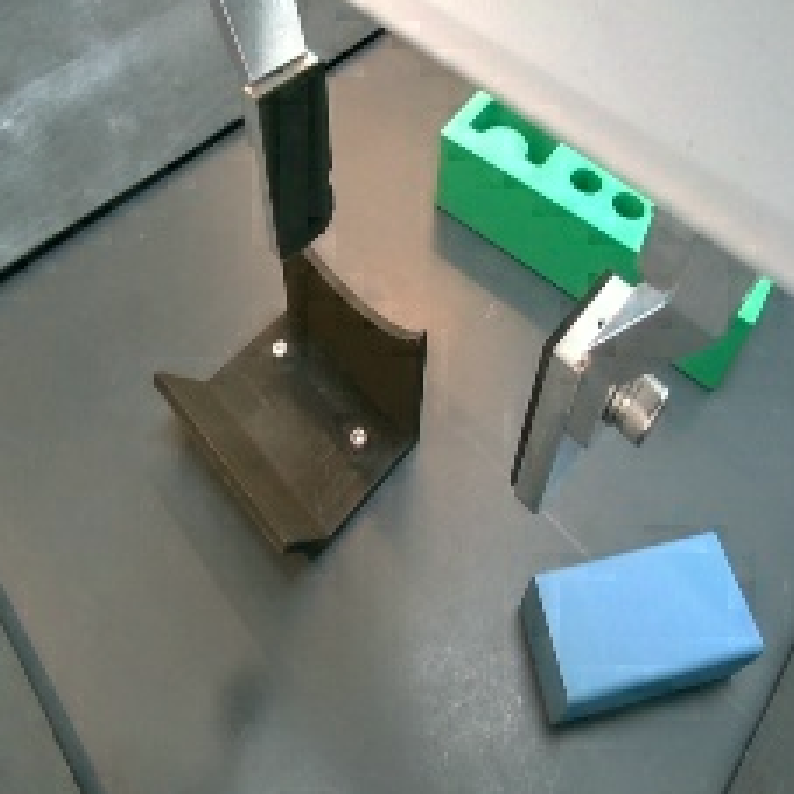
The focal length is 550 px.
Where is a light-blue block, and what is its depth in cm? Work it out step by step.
Position in the image: (617, 631)
Edge pixels: (531, 652), (742, 600)
Size in pixels = √((742 − 531)² + (652 − 600)²) = 217 px
Actual size ≈ 10.4 cm
Distance = focal length × actual size / size in pixels = 550 × 10.4 / 217 = 26.4 cm
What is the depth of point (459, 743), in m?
0.267
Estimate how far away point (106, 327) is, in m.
0.383
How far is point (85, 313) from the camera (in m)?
0.388
